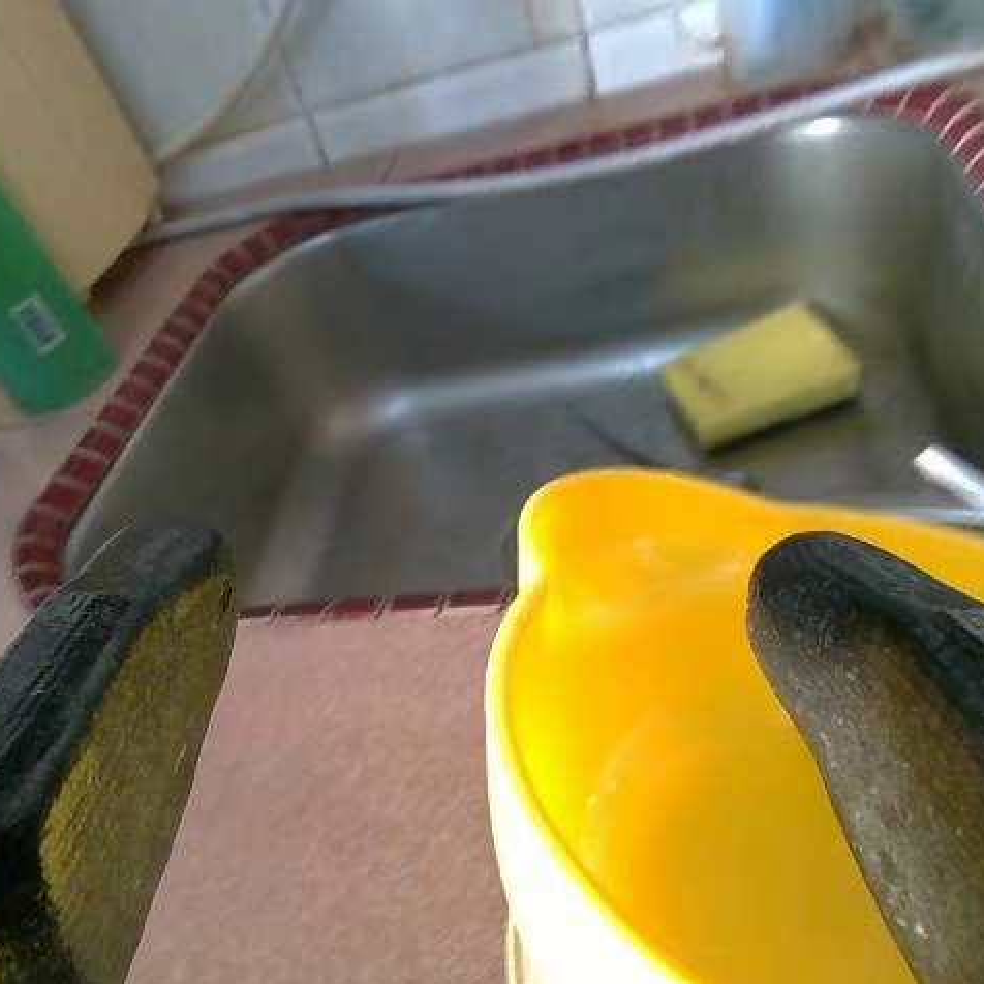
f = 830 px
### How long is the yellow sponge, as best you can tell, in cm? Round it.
10

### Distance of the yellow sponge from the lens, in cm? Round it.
47

